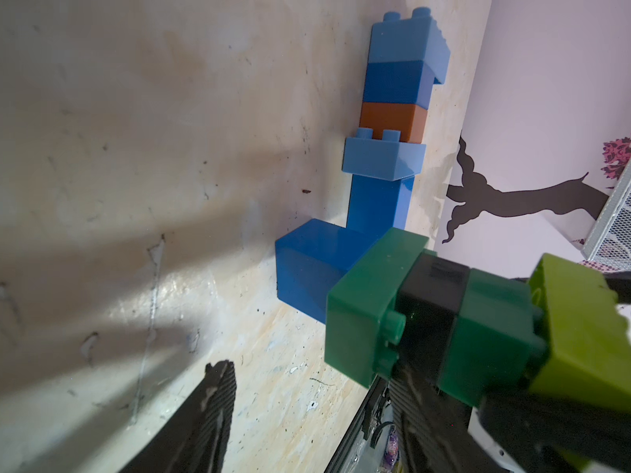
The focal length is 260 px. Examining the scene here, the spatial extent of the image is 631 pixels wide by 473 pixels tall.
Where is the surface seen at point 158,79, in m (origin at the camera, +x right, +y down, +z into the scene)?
(-0.039, -0.037, 0.064)

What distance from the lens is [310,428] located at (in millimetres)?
227

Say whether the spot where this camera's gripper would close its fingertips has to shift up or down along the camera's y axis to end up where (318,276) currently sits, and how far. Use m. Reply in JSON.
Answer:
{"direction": "up", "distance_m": 0.031}

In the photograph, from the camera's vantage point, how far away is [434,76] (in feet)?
0.521

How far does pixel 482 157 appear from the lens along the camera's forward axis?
0.586 meters

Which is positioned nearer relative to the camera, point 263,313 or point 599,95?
point 263,313

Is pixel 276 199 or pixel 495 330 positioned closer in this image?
pixel 495 330

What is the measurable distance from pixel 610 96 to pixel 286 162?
0.658m

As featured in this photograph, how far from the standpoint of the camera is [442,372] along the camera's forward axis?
3.68 inches

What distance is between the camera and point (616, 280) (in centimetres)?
11.8

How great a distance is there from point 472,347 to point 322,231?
0.075 metres

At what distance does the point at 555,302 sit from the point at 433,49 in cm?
13.1

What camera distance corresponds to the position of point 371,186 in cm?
16.7

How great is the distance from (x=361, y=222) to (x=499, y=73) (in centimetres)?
56.8

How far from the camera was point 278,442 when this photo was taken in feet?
0.595

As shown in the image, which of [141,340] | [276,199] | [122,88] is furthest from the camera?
[276,199]

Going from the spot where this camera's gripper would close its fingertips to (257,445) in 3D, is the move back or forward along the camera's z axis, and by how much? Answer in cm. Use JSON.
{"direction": "forward", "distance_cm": 6.0}

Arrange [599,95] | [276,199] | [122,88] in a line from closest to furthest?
[122,88]
[276,199]
[599,95]

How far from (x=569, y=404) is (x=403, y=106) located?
0.134 metres

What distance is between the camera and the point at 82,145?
55 millimetres

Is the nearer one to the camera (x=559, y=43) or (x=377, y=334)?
(x=377, y=334)

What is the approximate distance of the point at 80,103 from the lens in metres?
0.053

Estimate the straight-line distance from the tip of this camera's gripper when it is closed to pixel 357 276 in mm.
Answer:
38

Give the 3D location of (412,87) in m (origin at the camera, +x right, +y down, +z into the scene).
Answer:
(0.052, -0.076, 0.143)

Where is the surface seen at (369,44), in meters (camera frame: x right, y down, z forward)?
(0.030, -0.102, 0.147)

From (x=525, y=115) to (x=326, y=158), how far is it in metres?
0.594

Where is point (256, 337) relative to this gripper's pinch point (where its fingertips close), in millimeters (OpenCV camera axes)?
(-26, -2, 32)
